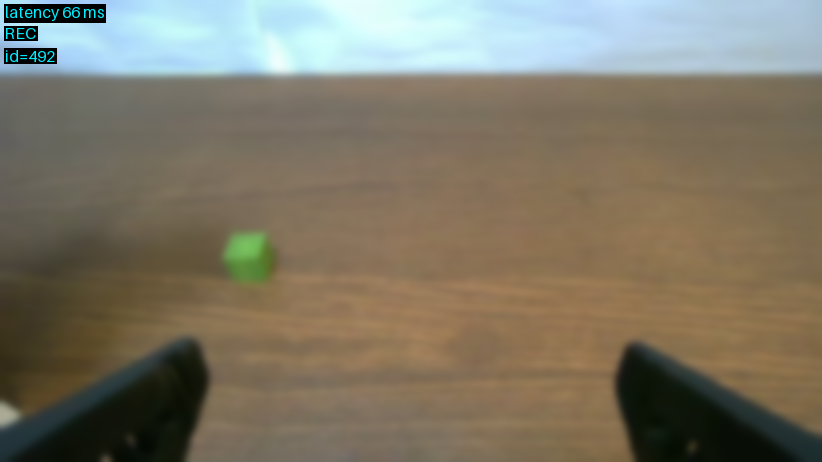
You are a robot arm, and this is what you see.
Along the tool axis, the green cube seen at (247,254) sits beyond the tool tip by 19.0 centimeters.
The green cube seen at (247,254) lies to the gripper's left.
